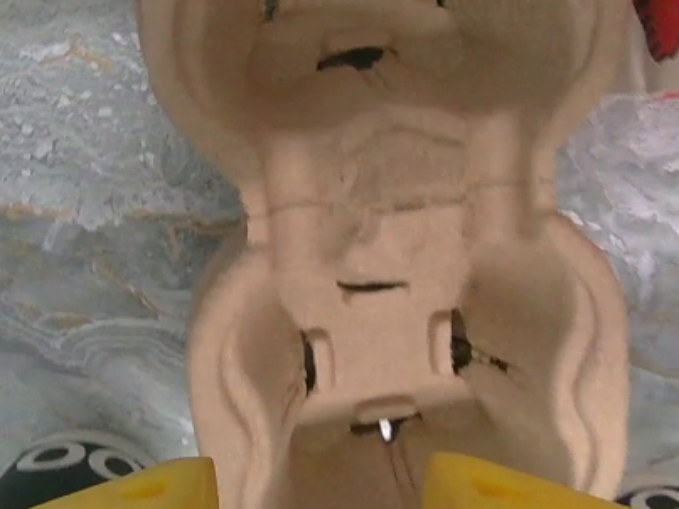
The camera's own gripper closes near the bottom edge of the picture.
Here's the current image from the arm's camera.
Does the end effector have to travel left to line up with the brown pulp cup carrier at (384, 22)? Yes or no?

no

Tell me whether the jaws would still fall short of the brown pulp cup carrier at (384, 22) once pushed 2 inches along their axis. Yes or no?

yes

